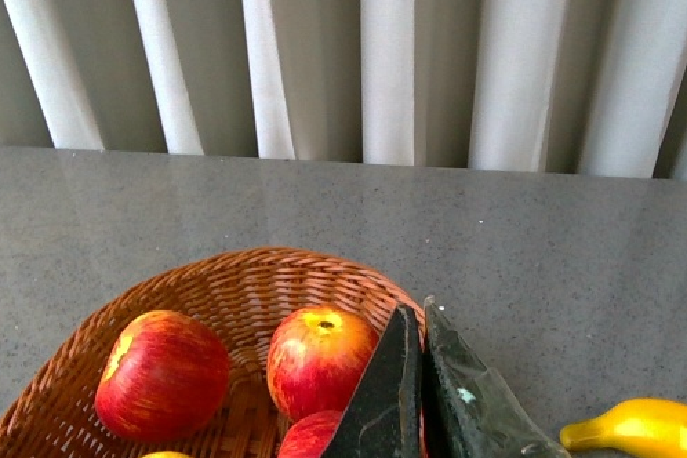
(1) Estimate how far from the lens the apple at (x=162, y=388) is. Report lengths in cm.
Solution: Its depth is about 29.1 cm.
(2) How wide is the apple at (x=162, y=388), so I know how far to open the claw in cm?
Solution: roughly 6.9 cm
